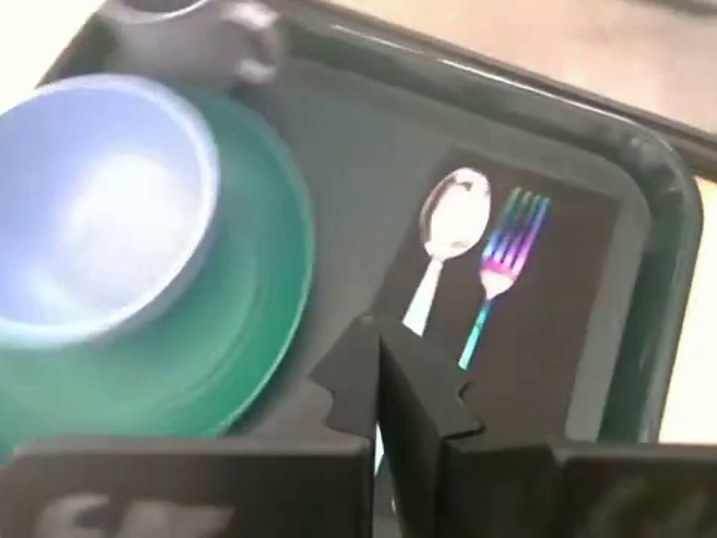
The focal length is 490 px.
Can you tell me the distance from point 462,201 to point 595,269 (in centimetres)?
9.4

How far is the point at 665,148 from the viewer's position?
34.0 centimetres

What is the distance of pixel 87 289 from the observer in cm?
28.1

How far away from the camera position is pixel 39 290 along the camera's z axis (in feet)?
0.887

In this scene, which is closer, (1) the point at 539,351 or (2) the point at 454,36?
(1) the point at 539,351

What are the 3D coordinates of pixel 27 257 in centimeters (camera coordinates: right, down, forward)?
(-19.5, -0.7, 27.2)

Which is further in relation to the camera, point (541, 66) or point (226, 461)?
point (541, 66)

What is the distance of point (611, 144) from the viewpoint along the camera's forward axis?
33.7cm

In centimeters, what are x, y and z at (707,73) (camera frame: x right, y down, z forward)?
(26.7, -14.9, 38.9)

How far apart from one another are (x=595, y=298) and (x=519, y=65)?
0.642 feet

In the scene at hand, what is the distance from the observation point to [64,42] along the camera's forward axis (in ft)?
1.220

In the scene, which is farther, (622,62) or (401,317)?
(622,62)

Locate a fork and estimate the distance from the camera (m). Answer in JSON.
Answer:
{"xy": [508, 245], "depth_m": 0.324}

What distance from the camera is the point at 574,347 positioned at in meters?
0.301

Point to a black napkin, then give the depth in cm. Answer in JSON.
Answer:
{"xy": [548, 313], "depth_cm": 30.8}

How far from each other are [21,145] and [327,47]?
215mm

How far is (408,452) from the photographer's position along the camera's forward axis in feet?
0.238

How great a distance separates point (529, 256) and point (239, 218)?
7.38 inches

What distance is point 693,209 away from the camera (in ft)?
1.061

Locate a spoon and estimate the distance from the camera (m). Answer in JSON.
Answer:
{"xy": [447, 224], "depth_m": 0.328}
